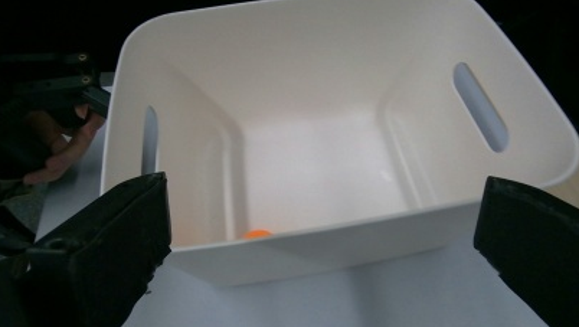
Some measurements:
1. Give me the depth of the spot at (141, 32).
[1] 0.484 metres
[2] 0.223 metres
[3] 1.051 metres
2
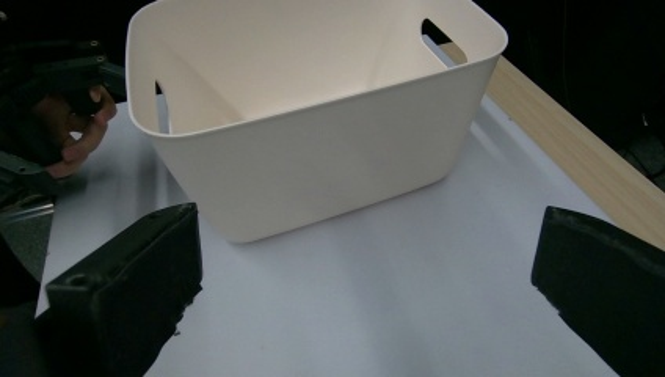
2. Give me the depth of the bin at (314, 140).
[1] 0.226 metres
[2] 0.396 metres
1
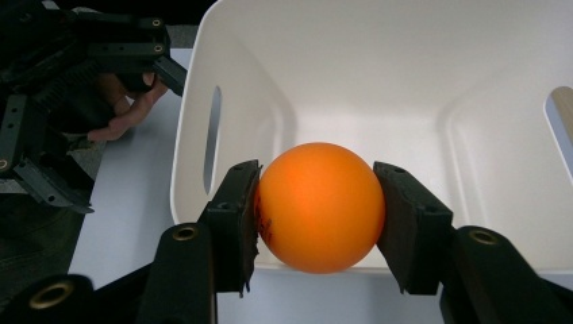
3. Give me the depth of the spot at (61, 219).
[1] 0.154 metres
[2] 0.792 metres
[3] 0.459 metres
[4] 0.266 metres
3
